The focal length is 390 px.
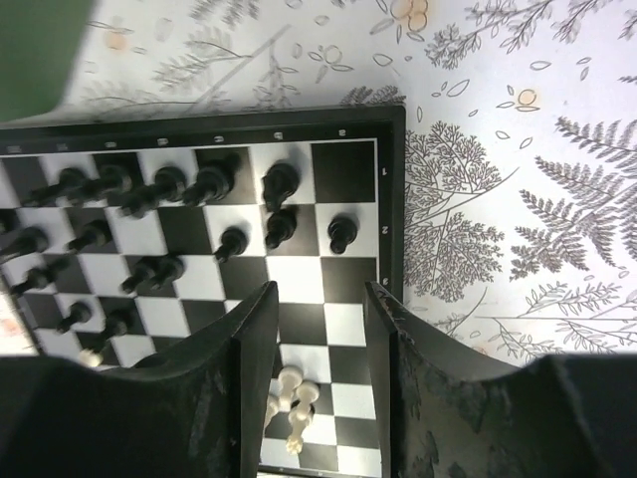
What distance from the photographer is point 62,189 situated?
0.684 ft

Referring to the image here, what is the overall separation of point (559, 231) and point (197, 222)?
0.652 feet

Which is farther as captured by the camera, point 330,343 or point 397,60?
point 330,343

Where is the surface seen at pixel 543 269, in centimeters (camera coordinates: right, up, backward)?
(12.4, -1.5, -21.7)

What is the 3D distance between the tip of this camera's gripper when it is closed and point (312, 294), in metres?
0.083

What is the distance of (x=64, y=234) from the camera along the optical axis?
243mm

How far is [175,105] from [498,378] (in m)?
0.216

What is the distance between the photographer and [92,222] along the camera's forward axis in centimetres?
23.4

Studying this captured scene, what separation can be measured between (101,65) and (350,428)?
277mm

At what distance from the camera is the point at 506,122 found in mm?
188

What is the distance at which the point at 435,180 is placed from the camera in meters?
0.206

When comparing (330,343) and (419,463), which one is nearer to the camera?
(419,463)

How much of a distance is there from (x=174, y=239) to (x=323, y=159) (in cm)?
10.3

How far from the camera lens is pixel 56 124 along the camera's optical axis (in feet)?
0.750

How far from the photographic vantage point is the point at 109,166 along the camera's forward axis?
208 mm

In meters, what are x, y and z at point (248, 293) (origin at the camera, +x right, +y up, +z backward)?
(-0.045, -0.031, -0.238)

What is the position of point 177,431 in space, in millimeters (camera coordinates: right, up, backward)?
(-21, -27, -56)

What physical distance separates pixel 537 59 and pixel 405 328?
0.150 metres

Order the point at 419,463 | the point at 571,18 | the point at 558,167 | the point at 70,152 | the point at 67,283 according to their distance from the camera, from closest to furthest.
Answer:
the point at 419,463 → the point at 571,18 → the point at 558,167 → the point at 70,152 → the point at 67,283

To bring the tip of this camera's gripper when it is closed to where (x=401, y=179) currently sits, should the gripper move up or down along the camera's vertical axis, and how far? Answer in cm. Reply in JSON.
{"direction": "up", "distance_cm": 5.1}

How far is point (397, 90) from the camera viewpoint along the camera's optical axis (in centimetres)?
19.0

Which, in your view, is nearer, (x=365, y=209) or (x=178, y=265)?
(x=365, y=209)

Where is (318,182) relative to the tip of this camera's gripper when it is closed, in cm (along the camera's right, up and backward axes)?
(0.0, 5.0, -5.1)

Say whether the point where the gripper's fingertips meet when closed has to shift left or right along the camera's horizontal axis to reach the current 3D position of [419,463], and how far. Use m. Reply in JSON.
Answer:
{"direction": "right", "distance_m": 0.019}

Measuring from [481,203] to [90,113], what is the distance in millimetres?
225

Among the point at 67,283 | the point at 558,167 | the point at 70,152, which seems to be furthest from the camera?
the point at 67,283

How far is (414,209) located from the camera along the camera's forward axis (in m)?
0.215
